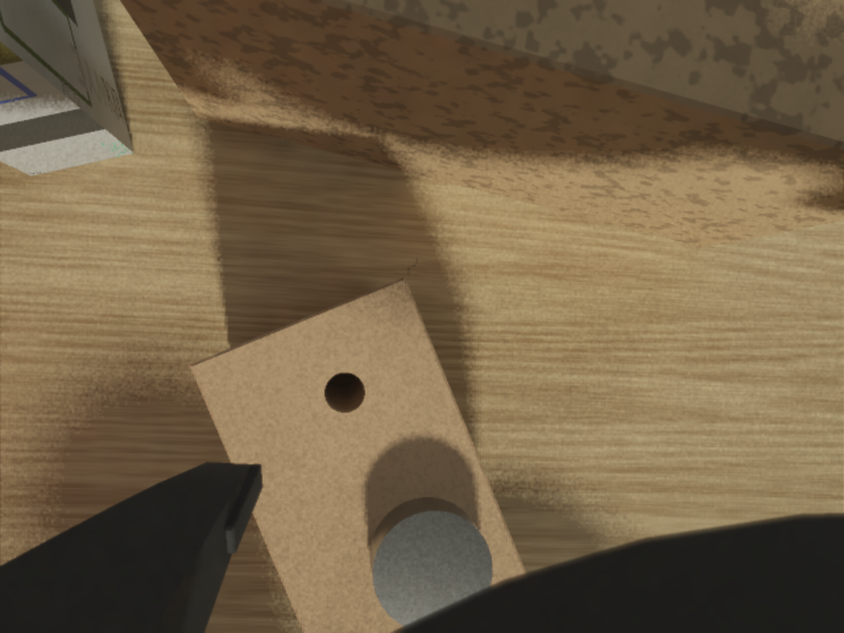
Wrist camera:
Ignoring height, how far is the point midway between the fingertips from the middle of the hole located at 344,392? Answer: Around 0.039 m.
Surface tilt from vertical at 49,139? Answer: Around 0 deg.
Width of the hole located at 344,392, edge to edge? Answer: Around 0.008 m.
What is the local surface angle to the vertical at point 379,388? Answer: Around 90 deg.
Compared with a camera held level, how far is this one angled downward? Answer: Around 83 deg.
